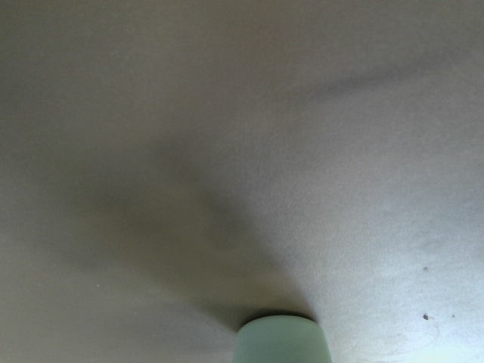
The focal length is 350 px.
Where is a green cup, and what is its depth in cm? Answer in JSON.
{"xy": [277, 338], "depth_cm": 19.7}
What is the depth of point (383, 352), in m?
0.251
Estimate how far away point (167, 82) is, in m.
0.107
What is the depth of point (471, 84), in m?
0.106
